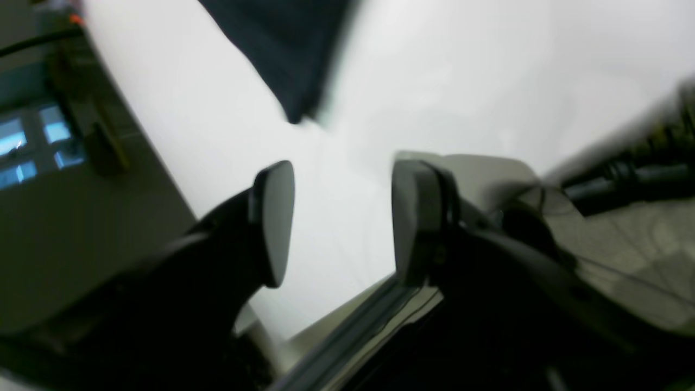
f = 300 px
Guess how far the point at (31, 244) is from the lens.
151.7 cm.
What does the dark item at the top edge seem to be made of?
Probably fabric
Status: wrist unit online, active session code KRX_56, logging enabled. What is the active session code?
KRX_56
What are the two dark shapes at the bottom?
They look like the black fingers of a gripper.
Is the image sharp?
No, much of it is blurry, with visible motion blur.
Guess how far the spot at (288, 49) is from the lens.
16.3 cm.
